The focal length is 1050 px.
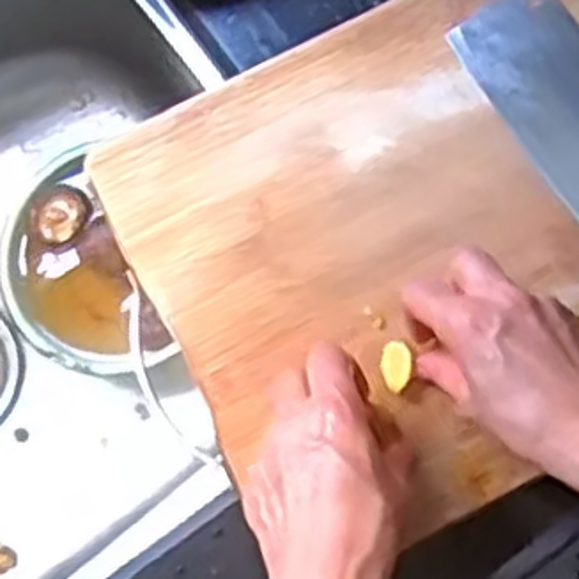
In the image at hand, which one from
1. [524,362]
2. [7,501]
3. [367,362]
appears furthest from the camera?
[7,501]

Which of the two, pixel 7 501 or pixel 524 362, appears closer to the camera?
pixel 524 362

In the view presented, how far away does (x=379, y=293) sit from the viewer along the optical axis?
57.2cm

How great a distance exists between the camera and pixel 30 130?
0.826m

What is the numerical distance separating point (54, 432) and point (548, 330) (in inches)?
17.25

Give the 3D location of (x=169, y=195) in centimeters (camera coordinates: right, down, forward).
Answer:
(-6.7, -5.2, 58.5)

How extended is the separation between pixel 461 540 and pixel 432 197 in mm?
640

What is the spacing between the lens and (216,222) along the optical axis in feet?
1.909

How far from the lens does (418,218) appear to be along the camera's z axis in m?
0.577

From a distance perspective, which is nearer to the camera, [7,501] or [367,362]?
[367,362]

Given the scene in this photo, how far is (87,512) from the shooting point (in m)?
0.790

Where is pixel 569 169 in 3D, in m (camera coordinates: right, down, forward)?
(0.156, -0.067, 0.572)

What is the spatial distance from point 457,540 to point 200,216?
0.663m

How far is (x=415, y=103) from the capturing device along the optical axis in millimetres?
583

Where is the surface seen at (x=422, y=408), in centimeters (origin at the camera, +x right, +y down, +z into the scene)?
(7.0, 6.2, 55.6)

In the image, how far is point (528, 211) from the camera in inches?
22.50

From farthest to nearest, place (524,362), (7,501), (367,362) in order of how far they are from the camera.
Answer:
(7,501)
(367,362)
(524,362)

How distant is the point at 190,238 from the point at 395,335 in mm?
125

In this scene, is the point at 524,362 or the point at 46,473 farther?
the point at 46,473

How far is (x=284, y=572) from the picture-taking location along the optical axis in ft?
1.462

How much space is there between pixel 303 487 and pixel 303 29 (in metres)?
0.405

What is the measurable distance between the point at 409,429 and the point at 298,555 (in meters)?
0.129

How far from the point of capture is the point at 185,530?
579 mm
